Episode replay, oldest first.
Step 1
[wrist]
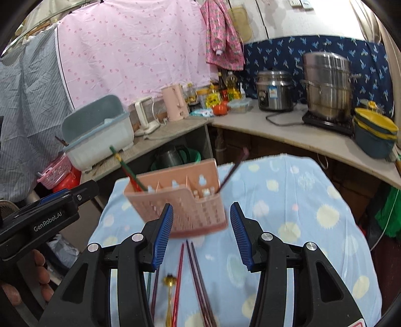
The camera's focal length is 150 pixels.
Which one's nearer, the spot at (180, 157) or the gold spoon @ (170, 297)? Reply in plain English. the gold spoon @ (170, 297)
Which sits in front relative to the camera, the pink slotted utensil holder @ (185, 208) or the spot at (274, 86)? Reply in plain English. The pink slotted utensil holder @ (185, 208) is the nearer one.
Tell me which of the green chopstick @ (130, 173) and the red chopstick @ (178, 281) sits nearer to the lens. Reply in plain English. The closer one is the red chopstick.
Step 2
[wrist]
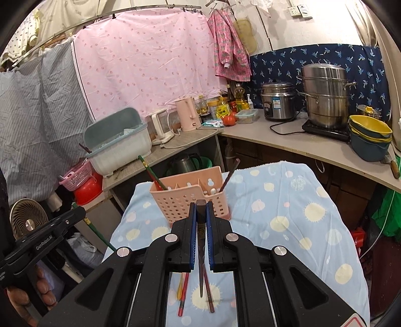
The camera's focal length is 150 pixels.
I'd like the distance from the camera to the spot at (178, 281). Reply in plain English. The spot at (178, 281) sits about 0.290 m away.
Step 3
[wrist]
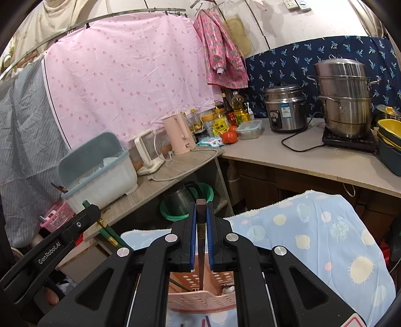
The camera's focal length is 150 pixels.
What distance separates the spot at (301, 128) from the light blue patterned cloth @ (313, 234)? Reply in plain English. Approximately 0.667 m.
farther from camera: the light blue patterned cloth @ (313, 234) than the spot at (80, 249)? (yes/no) No
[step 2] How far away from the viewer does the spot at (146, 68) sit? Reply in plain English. Around 0.920 m.
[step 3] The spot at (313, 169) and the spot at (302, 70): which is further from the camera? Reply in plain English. It would be the spot at (302, 70).
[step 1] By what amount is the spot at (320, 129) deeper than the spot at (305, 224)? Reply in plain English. The spot at (320, 129) is 0.299 m farther back.
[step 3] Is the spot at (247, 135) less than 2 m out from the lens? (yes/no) Yes
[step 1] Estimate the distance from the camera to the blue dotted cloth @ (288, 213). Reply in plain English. Around 0.307 m.
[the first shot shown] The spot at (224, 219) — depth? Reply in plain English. Looks like 0.321 m.
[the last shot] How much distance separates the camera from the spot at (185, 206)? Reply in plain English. Close to 0.881 m.
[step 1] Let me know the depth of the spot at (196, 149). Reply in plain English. It's 1.089 m away.
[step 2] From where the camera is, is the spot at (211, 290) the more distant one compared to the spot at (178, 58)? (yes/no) No
